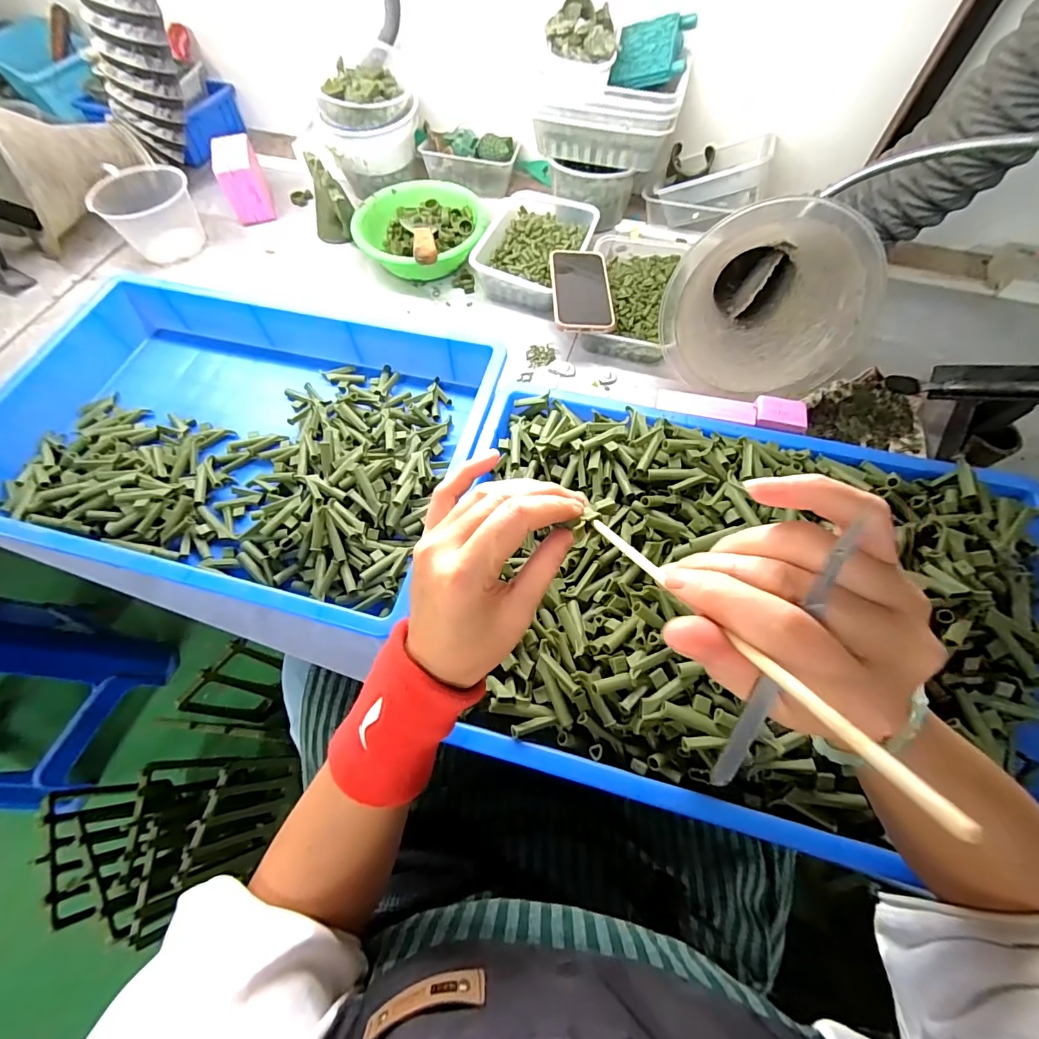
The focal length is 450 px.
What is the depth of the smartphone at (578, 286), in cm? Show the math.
Edges: (582, 251), (582, 331)
Physical size across the line of sight ≈ 11.3 cm
Apparent size = 331 - 251 = 80 px
Depth = focal length · physical size / apparent size = 450 · 11.3 / 80 = 63.6 cm
